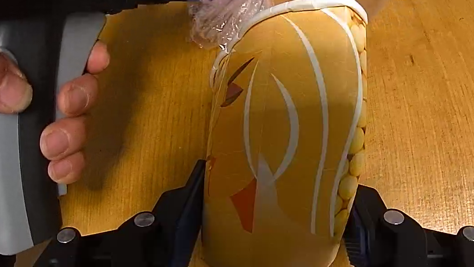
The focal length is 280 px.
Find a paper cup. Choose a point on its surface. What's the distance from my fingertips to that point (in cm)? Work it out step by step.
Where the fingertips would meet: at (273, 170), depth ~ 12.9 cm
Paper cup: at (285, 153), depth ~ 8.0 cm
Forward = object depth - fingertip depth = 8.0 - 12.9 = -4.9 cm
Right of the fingertips ~ 0.3 cm
Down from the fingertips ~ -1.9 cm
Total distance = sqrt(forward**2 + right**2 + down**2) = sqrt((-4.9)**2 + 0.3**2 + (-1.9)**2) = 5.3 cm
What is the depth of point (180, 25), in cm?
22.8
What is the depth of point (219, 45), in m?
0.20
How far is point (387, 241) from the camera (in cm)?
7.1
